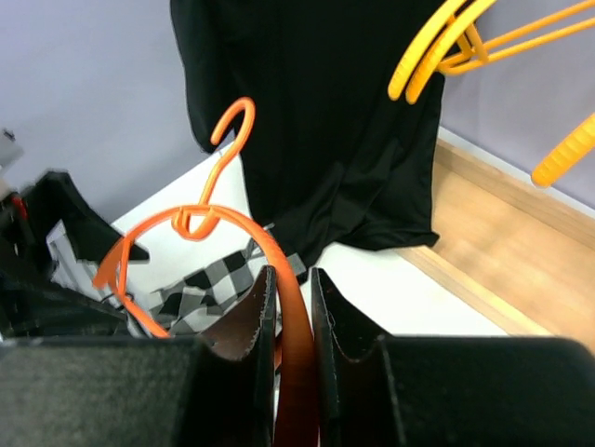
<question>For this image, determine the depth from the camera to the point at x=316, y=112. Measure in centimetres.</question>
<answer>roughly 54.9 centimetres</answer>
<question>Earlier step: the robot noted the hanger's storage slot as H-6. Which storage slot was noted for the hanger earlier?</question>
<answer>Slot H-6</answer>
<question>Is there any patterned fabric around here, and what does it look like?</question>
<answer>Yes, there is a piece of cloth with a checked pattern in dark and light tones.</answer>
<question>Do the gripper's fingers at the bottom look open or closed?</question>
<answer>The two dark fingers look nearly closed, with only a narrow gap between them.</answer>
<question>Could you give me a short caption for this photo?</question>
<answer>An orange hanger is held up near dark cloth, with yellow hangers off to the upper right.</answer>
